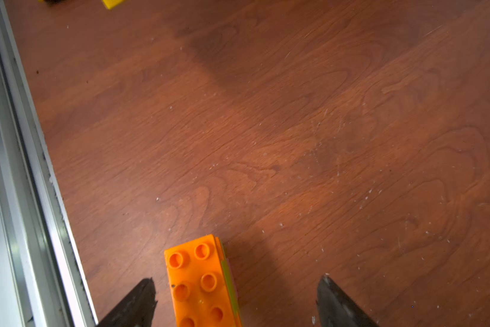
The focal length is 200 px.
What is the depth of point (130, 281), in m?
0.175
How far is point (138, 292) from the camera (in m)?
0.083
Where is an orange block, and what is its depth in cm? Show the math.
Position in the image: (199, 291)
Edges: (171, 295), (226, 285)
Apparent span = √((226 − 171)² + (295 − 285)²) = 56 px
Physical span ≈ 3.0 cm
Depth = focal length × physical span / apparent span = 200 × 3.0 / 56 = 10.7 cm
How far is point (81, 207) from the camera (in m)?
0.196
